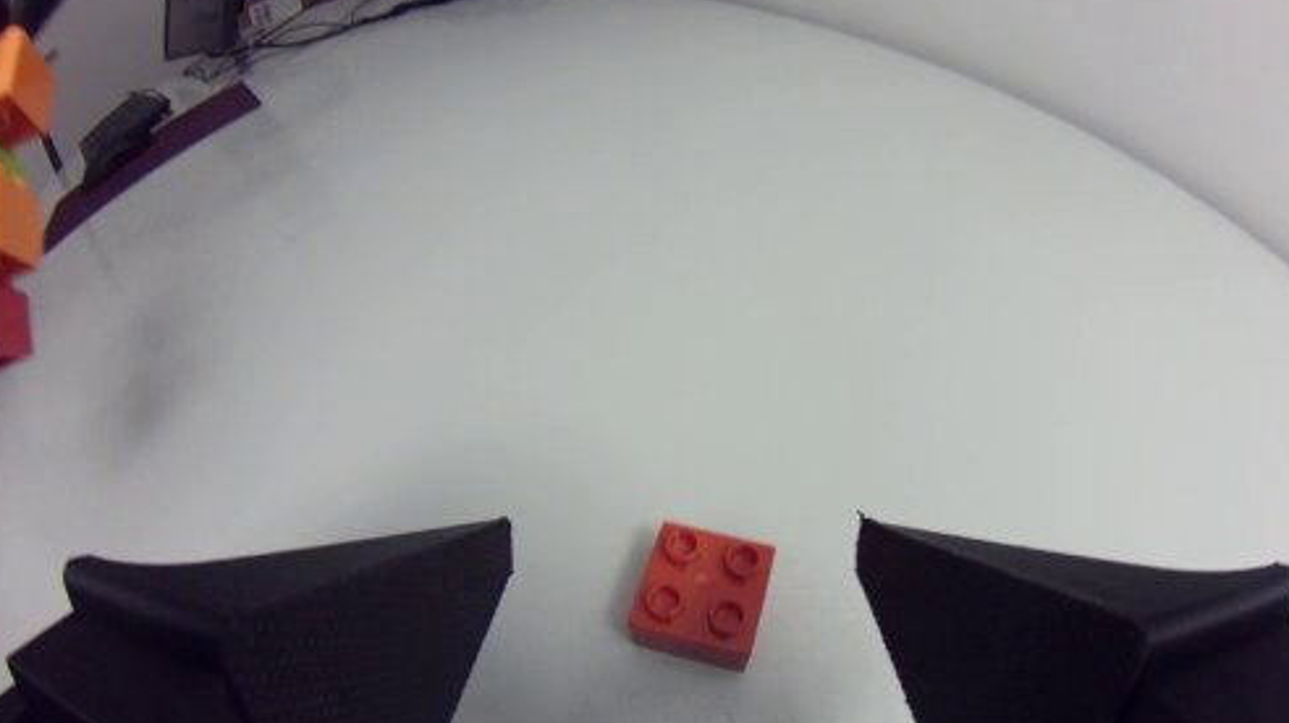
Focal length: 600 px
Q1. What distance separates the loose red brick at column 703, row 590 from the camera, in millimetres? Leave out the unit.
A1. 145

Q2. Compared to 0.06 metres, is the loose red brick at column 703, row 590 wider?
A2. No.

